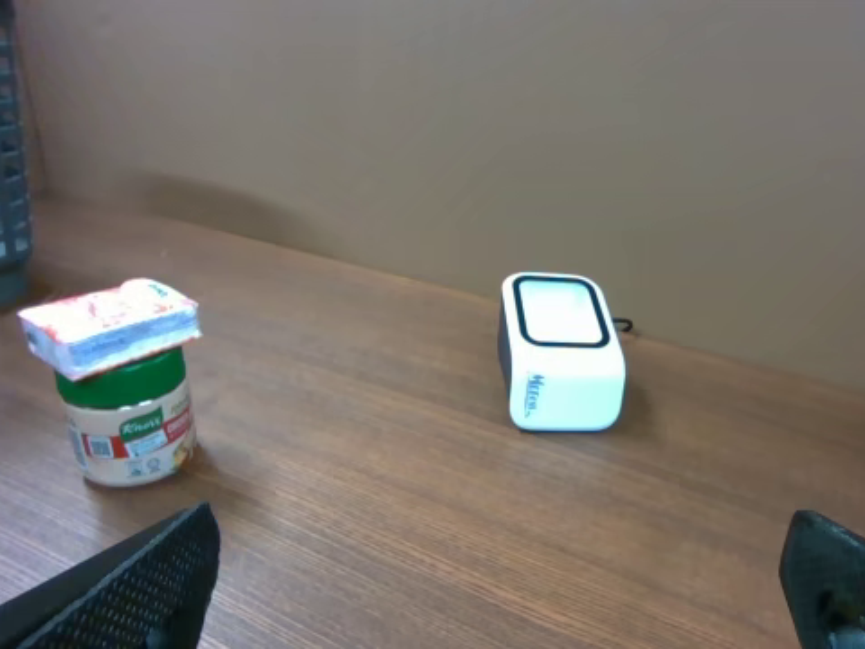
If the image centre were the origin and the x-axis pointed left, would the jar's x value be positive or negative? positive
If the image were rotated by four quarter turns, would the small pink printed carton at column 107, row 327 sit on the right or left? left
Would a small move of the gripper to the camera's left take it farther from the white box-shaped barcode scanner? yes
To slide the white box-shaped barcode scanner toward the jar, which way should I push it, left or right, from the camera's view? left
